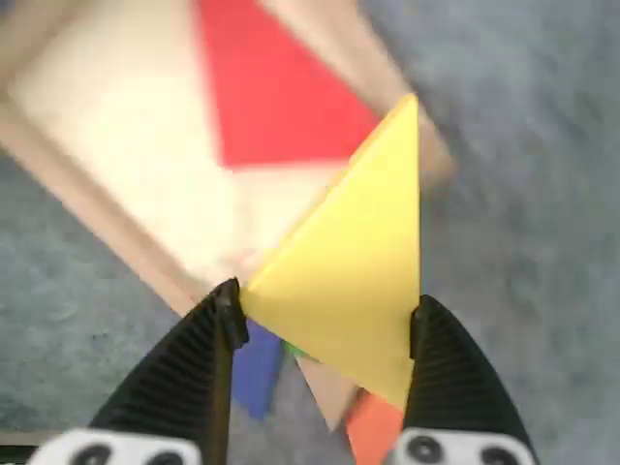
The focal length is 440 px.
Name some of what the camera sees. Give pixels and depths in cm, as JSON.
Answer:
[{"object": "yellow triangle", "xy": [354, 252], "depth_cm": 11.5}, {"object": "red triangle", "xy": [272, 97], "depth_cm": 14.5}]

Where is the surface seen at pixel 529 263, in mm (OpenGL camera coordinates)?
(94, -15, -184)

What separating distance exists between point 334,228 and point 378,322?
0.029m

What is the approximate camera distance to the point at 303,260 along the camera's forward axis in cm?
11.7

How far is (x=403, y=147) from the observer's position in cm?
11.3

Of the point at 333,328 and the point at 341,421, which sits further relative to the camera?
the point at 341,421

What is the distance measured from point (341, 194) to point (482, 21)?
3.39 inches

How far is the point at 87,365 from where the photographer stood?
197 mm

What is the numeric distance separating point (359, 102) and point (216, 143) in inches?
2.07

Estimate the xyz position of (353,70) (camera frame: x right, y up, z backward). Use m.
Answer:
(0.016, 0.051, -0.144)

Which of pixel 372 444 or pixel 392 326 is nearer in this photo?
pixel 392 326

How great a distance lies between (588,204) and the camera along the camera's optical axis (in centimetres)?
17.5

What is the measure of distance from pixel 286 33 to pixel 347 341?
9.5 centimetres

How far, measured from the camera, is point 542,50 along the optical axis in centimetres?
15.3

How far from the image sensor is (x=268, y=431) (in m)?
0.214

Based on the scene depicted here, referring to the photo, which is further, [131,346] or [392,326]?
[131,346]

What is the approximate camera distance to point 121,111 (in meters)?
0.154

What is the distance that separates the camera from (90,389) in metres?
0.202
